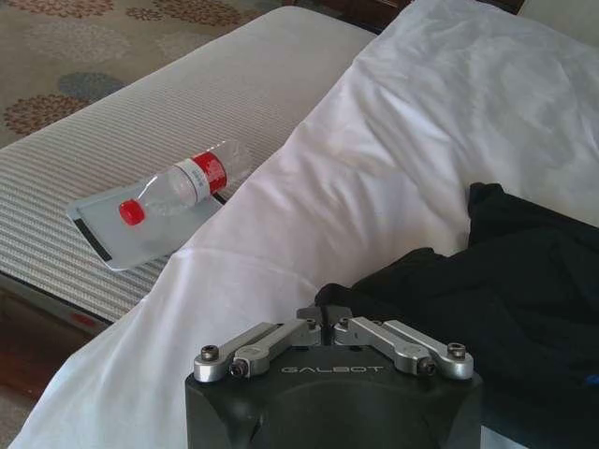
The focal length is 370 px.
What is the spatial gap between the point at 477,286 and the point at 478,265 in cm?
2.1

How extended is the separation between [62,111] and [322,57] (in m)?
1.001

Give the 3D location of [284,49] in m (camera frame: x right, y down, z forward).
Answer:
(-0.047, -0.512, 1.047)

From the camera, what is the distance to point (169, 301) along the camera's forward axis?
0.801ft

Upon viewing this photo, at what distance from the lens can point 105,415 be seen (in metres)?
0.188

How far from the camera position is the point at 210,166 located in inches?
20.45

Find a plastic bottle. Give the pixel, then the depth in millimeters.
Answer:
(182, 182), 500 millimeters

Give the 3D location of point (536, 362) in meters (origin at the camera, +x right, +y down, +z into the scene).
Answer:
(0.148, 0.084, 0.230)

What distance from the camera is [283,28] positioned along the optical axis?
116.4 centimetres

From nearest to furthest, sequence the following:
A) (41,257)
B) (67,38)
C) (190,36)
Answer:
(41,257), (67,38), (190,36)

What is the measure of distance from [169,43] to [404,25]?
4.712 feet

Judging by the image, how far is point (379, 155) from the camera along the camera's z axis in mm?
420

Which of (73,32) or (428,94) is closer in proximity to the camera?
(428,94)

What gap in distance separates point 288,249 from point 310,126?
0.292 meters

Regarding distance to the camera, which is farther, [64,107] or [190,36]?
[190,36]

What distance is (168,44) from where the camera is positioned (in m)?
1.909

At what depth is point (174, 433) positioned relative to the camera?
18.1 centimetres

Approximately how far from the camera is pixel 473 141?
50.5cm
